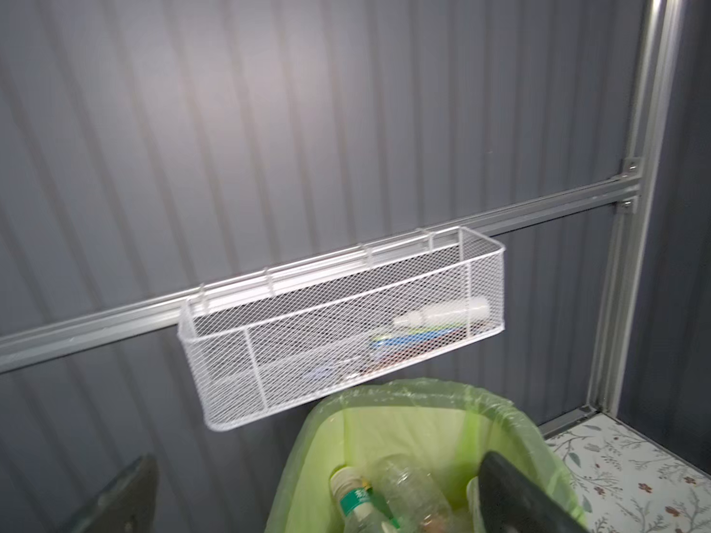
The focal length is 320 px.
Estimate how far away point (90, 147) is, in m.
0.350
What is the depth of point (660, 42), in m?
0.498
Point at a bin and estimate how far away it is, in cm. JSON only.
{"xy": [442, 422], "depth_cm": 40.9}
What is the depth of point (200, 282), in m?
0.423
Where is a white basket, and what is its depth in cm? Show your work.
Position in the image: (298, 334)
Edges: (190, 366), (503, 268)
Span in pixels = sqrt((503 - 190)^2 + (366 - 268)^2) = 328 px
Actual span: about 37.9 cm
Depth = focal length * actual span / span in pixels = 320 * 37.9 / 328 = 37.0 cm
